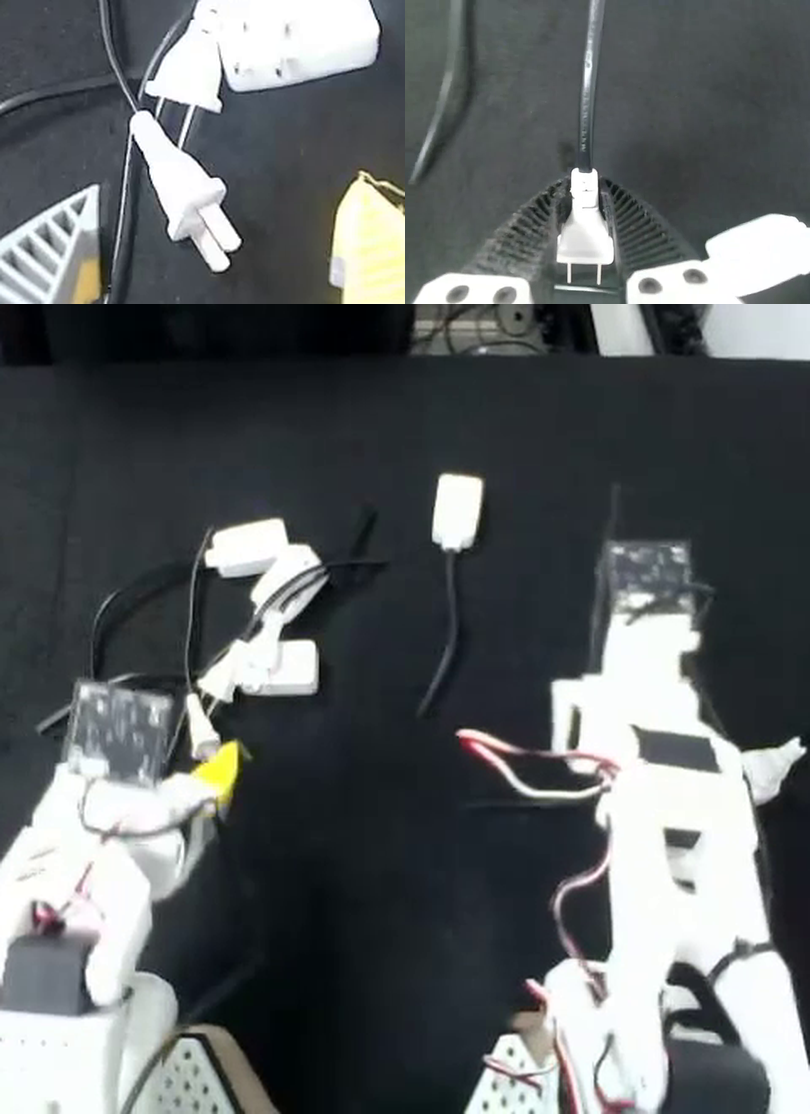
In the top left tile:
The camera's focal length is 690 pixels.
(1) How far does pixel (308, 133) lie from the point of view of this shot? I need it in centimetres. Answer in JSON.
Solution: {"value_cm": 21.5}
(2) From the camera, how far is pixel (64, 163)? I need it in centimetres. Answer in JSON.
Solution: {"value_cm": 21.0}
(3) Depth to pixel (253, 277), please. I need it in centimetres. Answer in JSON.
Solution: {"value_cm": 20.1}
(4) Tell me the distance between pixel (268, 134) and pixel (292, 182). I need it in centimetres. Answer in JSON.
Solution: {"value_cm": 1.7}
